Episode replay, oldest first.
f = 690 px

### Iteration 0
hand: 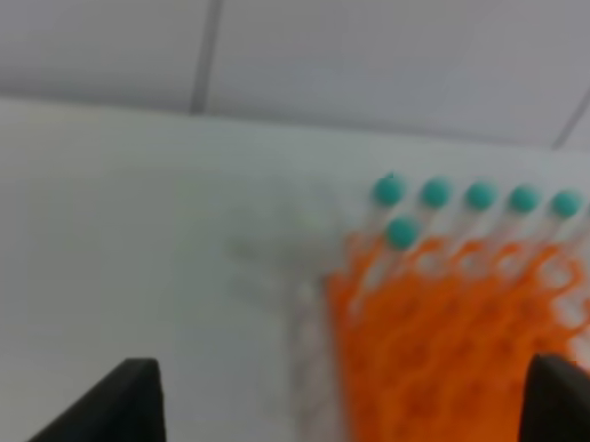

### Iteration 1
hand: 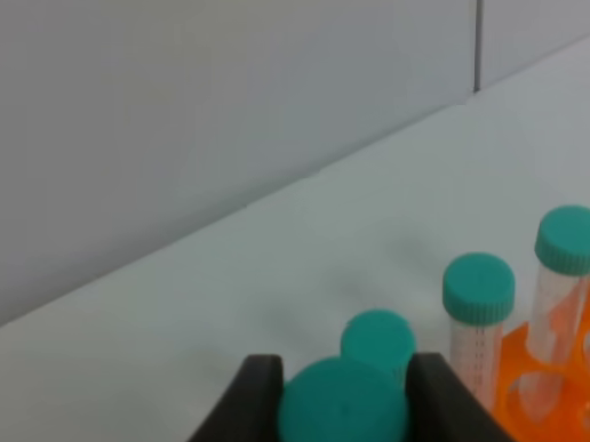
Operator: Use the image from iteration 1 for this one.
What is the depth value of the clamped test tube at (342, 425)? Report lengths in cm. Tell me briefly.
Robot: Around 10.0 centimetres.
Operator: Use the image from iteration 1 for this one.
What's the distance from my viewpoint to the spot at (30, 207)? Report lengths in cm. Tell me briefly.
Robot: Roughly 36.4 centimetres.
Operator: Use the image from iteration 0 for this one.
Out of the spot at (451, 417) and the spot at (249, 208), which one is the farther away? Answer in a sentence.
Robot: The spot at (249, 208) lies farther out.
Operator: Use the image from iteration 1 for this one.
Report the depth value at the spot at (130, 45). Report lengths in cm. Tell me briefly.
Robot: Close to 34.4 centimetres.
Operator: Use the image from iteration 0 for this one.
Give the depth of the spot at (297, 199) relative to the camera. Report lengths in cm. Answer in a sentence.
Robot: It's about 56.2 centimetres away.
